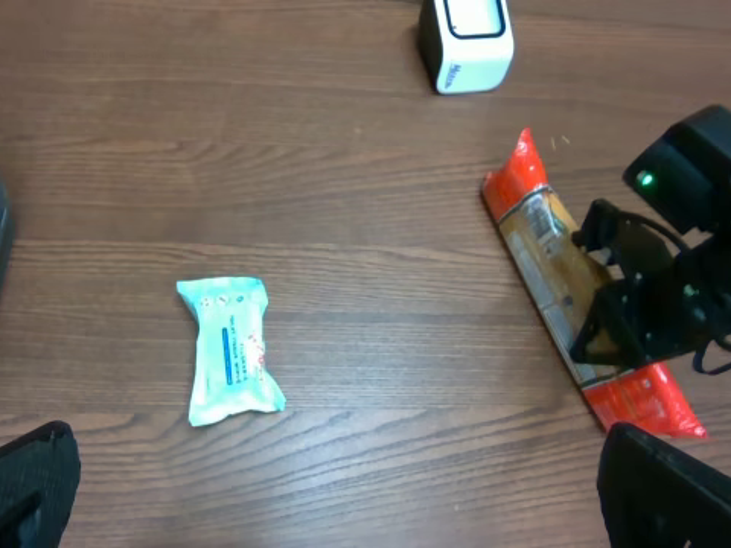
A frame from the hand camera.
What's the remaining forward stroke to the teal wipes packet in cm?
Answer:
To be level with the teal wipes packet, the gripper must still advance 24.6 cm.
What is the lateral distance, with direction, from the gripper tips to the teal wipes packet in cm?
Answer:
I need to move sideways to line up with the teal wipes packet, and the move is 7.7 cm left.
